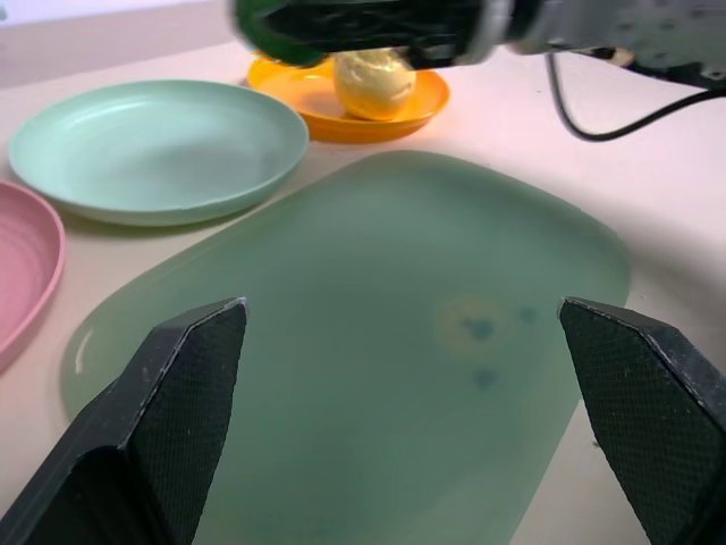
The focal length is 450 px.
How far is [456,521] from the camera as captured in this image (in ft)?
0.524

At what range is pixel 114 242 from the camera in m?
0.260

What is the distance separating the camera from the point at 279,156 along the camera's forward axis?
337 mm

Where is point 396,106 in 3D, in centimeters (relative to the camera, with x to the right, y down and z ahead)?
(2.9, -14.6, 39.0)

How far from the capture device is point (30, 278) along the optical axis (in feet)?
0.732

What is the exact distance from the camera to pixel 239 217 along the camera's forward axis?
28.6 centimetres

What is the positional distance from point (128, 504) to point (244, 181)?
0.278 metres

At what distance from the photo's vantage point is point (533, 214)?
1.042 ft

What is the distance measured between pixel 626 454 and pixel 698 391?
2.1cm

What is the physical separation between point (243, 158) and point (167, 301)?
0.498 ft

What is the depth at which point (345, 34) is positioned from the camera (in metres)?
0.193

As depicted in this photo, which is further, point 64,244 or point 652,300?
point 652,300

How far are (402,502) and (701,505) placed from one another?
119 millimetres

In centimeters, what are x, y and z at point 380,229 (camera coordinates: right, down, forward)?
(1.1, -2.8, 28.8)

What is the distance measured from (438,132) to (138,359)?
38.3 centimetres

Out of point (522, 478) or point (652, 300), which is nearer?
point (522, 478)

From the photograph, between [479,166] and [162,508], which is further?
[479,166]

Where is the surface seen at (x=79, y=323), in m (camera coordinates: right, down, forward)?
(-0.135, 0.024, 0.212)

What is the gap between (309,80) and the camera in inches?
18.59

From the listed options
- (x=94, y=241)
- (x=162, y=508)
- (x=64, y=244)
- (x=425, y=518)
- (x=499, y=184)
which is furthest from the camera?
(x=499, y=184)

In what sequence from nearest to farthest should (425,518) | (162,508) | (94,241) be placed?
(162,508) → (425,518) → (94,241)

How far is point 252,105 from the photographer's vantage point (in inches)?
14.95

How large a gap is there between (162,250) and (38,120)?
159 mm
